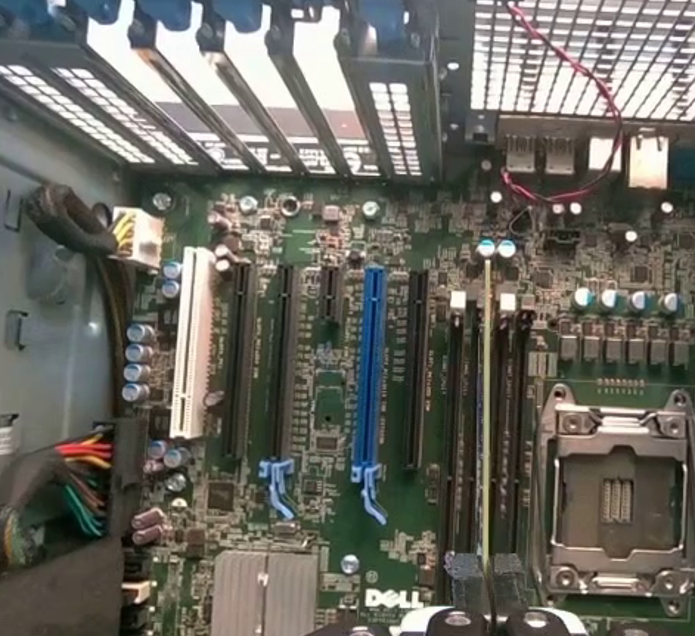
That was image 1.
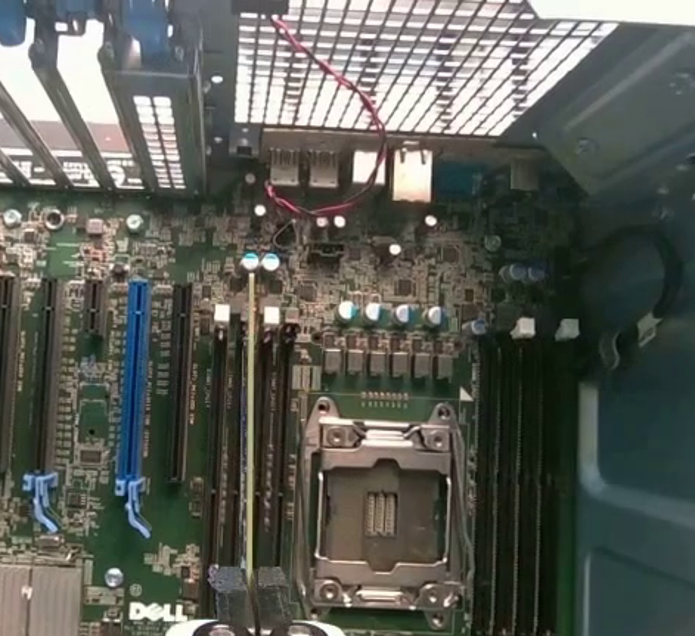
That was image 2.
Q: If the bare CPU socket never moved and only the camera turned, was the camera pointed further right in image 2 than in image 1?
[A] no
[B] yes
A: [B]
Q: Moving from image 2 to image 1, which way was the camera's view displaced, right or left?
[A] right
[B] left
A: [B]
